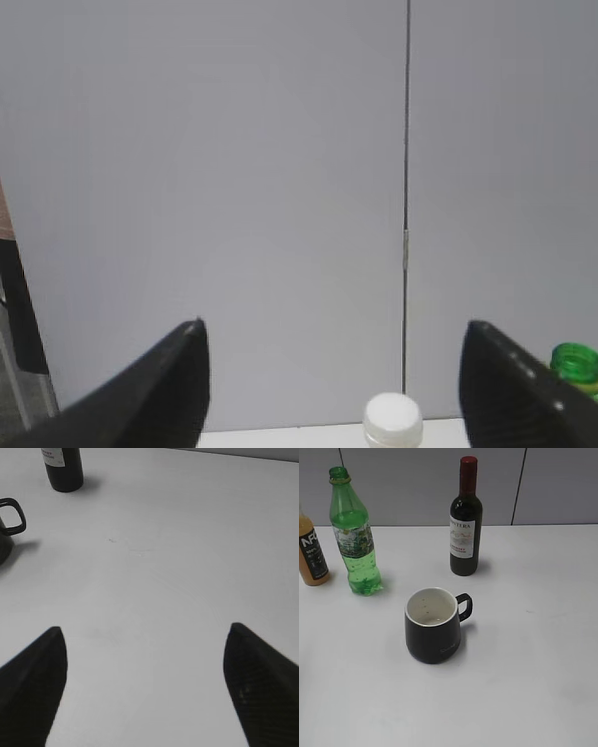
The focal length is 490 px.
The lateral correction needed for the white cap near (394,420) is to the right.
The forward distance from the fingertips along the approach axis to the white cap near (394,420) is 14 centimetres.
